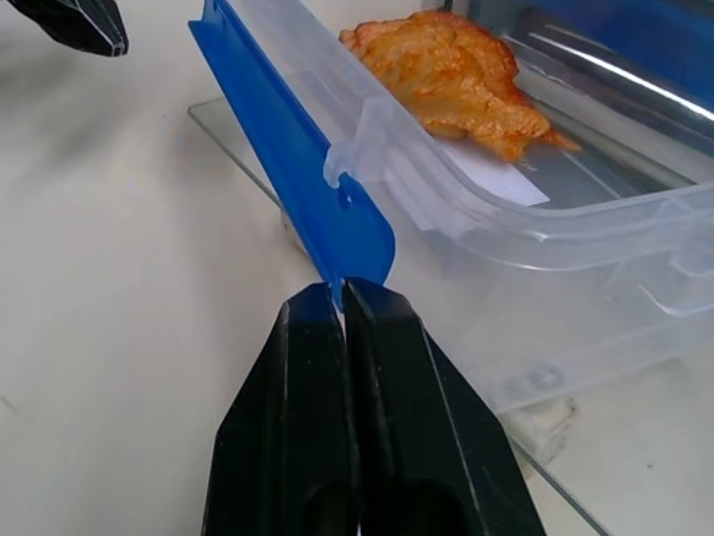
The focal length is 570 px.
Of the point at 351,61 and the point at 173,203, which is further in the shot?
the point at 173,203

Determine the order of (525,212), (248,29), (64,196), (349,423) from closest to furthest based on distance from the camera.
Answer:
1. (349,423)
2. (525,212)
3. (248,29)
4. (64,196)

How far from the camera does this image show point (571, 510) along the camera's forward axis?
0.159 meters

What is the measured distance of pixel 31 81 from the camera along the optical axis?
304mm

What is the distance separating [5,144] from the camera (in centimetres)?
26.3

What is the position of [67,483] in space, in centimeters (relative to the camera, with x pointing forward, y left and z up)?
(15.3, 8.0, -6.0)

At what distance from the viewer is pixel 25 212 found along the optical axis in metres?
0.230

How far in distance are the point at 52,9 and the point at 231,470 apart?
8.78 inches

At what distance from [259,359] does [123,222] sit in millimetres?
180

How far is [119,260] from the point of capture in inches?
8.48

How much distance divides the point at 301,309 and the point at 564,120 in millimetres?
207

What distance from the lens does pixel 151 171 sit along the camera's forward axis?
0.255m

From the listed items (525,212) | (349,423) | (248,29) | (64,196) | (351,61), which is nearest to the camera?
(349,423)

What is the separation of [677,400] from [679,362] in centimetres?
1.6

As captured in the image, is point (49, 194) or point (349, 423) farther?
point (49, 194)

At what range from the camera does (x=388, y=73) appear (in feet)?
0.697

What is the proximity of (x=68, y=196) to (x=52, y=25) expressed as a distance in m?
0.071

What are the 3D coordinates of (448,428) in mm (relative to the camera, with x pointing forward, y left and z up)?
(64, -10, -18)

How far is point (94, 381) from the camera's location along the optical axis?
0.577 feet

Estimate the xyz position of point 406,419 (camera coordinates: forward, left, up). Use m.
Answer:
(0.064, -0.005, -0.017)

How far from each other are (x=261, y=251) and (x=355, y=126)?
0.338ft

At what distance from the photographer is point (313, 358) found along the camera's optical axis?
71 mm

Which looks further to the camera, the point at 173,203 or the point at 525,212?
the point at 173,203
